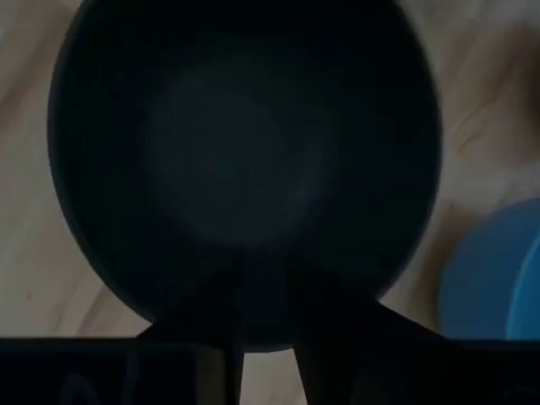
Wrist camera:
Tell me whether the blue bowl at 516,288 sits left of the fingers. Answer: No
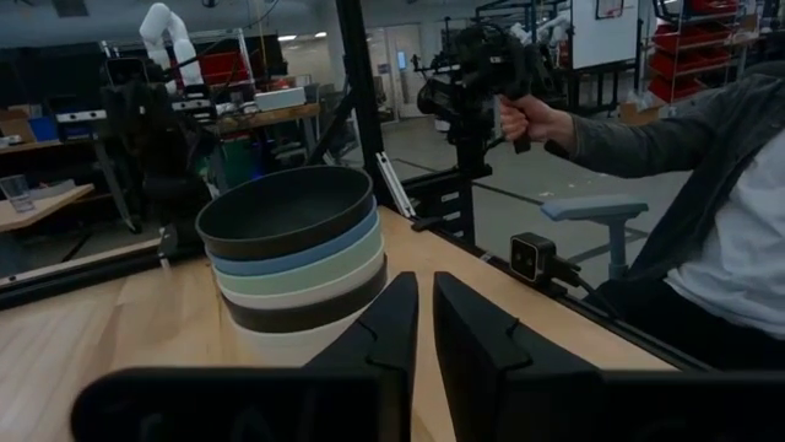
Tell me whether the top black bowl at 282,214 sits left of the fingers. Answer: Yes
